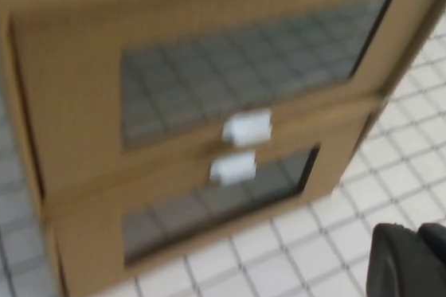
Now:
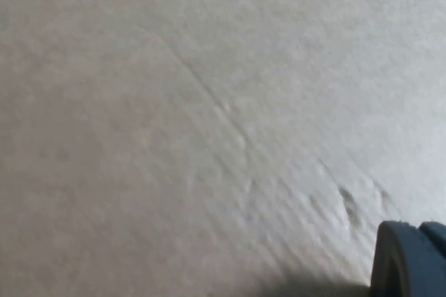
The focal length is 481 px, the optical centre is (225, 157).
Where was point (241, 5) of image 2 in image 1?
out of view
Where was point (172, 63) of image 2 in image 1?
out of view
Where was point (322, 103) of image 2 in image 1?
out of view
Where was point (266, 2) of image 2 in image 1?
out of view
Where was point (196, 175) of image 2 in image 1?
out of view
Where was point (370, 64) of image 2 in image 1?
out of view
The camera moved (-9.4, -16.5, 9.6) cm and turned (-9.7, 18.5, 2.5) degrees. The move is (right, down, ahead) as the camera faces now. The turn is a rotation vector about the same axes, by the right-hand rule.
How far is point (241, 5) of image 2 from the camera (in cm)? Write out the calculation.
Match in image 1: out of view, so can't triangulate
Depth ≈ 18.2 cm
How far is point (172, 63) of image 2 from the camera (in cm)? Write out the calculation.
Match in image 1: out of view, so can't triangulate
Depth ≈ 15.5 cm
